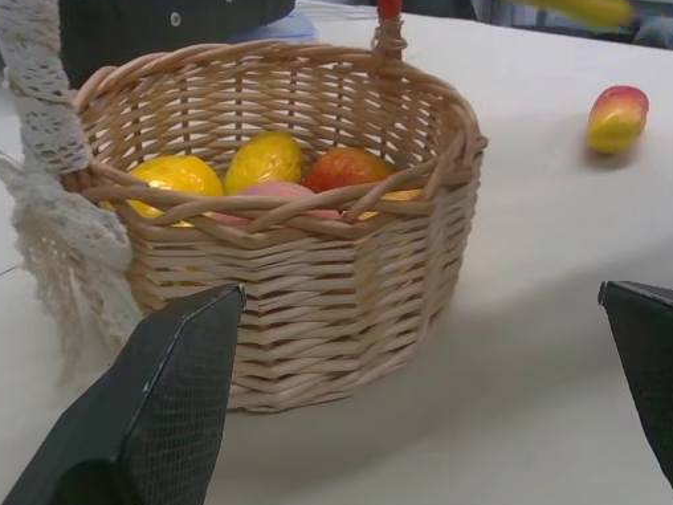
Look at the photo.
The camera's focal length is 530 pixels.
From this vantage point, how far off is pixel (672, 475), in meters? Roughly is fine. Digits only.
0.08
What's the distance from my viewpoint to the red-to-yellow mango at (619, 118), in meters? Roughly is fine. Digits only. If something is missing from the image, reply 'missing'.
0.41
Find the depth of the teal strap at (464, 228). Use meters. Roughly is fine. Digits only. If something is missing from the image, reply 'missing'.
missing
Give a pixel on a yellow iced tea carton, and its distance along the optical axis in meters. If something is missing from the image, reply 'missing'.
missing
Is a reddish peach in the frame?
yes
